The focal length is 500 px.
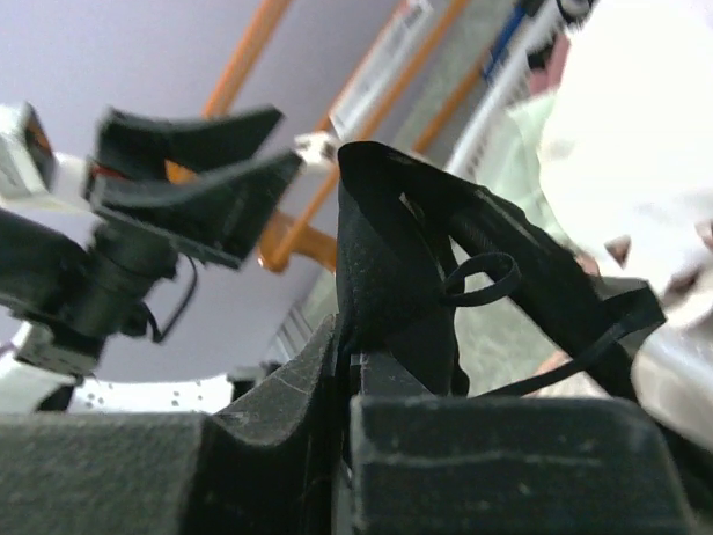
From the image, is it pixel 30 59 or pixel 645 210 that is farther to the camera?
pixel 30 59

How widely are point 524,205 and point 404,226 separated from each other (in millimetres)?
282

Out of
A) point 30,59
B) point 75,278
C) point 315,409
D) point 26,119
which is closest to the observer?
point 315,409

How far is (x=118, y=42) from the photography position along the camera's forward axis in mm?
683

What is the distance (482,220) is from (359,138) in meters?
0.43

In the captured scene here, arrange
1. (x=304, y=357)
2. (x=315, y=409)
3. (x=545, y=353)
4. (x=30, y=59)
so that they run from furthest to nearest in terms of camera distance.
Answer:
(x=30, y=59), (x=545, y=353), (x=304, y=357), (x=315, y=409)

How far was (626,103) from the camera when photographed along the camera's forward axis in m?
0.31

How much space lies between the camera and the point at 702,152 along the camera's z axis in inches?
10.80

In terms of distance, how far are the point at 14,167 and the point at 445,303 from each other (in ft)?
0.91

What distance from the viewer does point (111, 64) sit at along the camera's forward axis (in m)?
0.69

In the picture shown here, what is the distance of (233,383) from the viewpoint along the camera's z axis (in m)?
0.58

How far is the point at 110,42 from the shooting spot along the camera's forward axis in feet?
2.23

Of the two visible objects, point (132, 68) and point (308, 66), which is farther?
point (308, 66)

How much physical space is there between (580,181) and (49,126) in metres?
0.68

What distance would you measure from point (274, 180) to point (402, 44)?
1.013ft

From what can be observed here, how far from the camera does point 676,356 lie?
25.4cm

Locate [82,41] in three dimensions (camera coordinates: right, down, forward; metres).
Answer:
(-0.362, -0.299, 0.668)

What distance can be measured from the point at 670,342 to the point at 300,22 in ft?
2.27

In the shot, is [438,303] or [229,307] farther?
[229,307]

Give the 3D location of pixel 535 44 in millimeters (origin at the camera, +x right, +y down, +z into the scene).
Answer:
(164, -204, 450)

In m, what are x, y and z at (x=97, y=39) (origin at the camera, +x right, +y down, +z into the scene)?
(-0.345, -0.303, 0.673)

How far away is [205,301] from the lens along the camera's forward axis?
2.858 ft

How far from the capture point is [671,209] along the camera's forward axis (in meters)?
0.29
